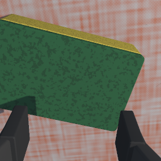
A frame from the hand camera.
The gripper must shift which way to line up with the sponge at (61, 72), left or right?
Left, as far as I can tell.
